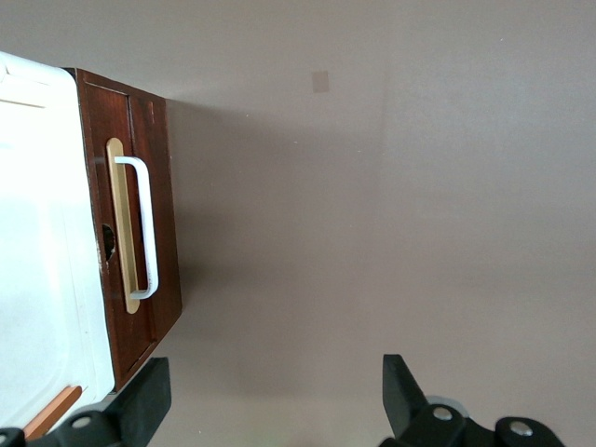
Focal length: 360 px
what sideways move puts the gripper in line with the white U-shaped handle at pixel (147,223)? 16.4 centimetres to the left.
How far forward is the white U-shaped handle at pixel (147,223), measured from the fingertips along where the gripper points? 26.3 centimetres.
